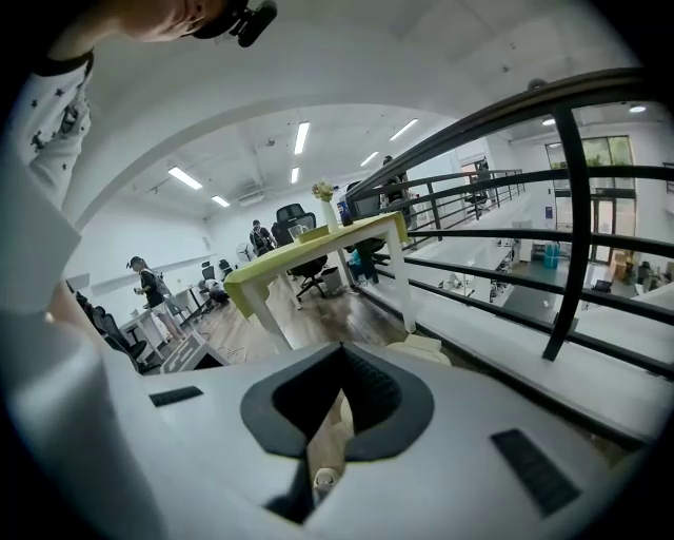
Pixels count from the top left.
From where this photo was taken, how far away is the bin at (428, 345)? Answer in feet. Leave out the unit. 1.2
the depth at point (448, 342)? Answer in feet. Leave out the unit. 2.2
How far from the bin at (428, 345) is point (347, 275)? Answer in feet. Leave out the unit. 5.2
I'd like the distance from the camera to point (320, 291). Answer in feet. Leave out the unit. 6.3
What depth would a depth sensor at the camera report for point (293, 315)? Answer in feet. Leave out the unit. 5.6
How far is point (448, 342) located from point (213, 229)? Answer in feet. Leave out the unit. 24.0
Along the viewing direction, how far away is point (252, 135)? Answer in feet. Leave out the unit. 9.1
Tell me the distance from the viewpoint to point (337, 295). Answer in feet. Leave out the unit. 6.0
